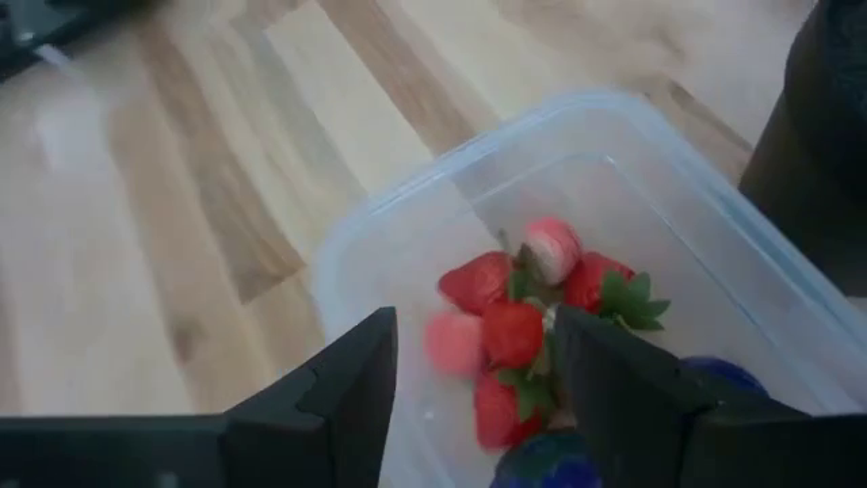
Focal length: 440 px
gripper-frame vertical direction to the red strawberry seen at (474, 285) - down
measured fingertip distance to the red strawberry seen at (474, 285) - 75 mm
